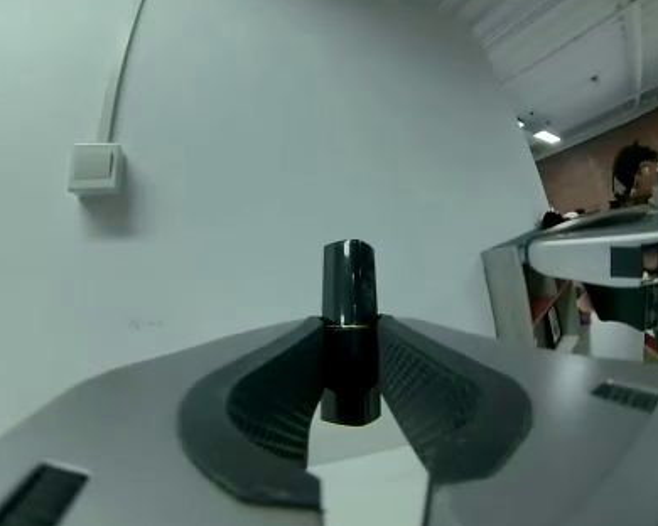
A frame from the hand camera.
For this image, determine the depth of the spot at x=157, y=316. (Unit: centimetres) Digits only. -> 40.3
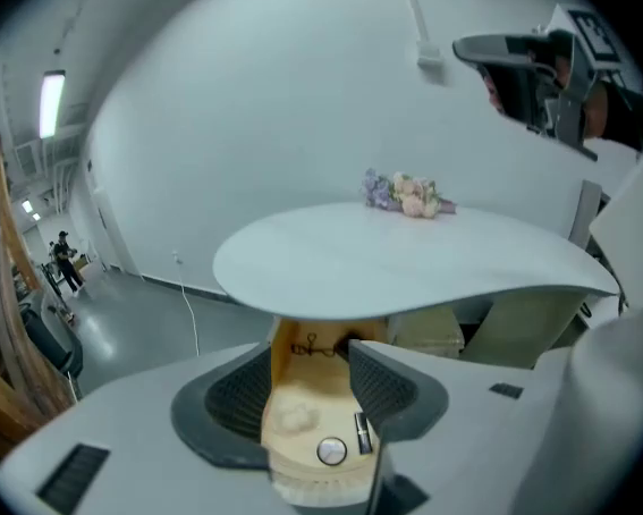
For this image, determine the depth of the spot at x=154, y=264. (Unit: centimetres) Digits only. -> 135.6
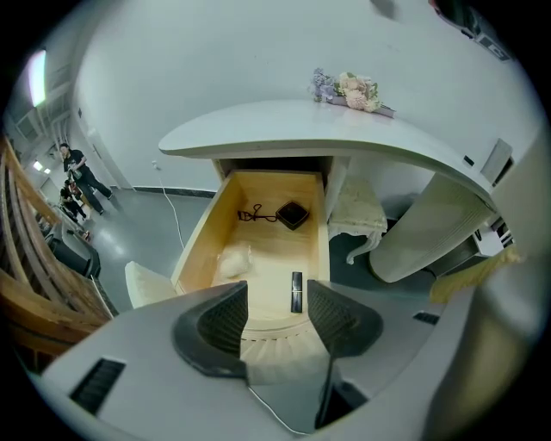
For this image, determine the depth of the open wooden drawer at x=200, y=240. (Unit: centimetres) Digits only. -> 20.8
